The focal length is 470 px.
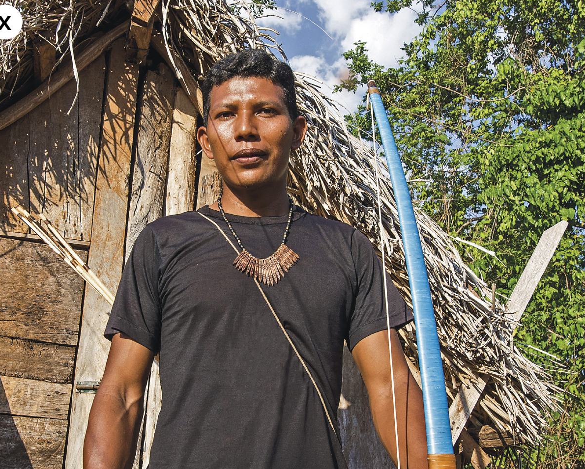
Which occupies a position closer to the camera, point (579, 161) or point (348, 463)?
point (348, 463)

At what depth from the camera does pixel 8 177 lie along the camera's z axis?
2553mm

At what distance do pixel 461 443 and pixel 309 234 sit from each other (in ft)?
8.40

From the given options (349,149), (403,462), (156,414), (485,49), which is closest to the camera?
(403,462)

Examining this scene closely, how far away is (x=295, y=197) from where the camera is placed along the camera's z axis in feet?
9.77

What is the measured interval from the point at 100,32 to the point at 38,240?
1268 mm

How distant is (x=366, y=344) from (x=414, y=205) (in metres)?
2.02

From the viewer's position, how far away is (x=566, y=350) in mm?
7759

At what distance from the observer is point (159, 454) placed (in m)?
1.33

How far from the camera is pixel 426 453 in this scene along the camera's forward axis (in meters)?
1.37

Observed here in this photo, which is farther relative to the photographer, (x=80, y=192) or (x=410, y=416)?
(x=80, y=192)

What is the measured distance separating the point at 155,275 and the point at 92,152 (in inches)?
59.4

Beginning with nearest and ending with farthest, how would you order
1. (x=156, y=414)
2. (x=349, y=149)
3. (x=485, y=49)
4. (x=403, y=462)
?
(x=403, y=462)
(x=156, y=414)
(x=349, y=149)
(x=485, y=49)

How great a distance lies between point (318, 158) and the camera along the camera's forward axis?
2.73 meters

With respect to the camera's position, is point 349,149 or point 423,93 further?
point 423,93

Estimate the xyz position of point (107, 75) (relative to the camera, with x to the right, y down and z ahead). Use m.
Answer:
(-1.10, -0.95, 2.81)

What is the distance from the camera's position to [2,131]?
2.58 metres

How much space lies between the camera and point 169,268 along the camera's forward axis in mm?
1516

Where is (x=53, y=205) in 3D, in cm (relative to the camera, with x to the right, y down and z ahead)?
(-132, -16, 260)

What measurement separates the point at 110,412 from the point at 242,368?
0.40 metres

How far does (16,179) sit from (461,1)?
12.0 metres

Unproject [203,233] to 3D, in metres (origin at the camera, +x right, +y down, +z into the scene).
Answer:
(-0.30, 0.00, 1.60)

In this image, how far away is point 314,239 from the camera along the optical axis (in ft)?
5.41
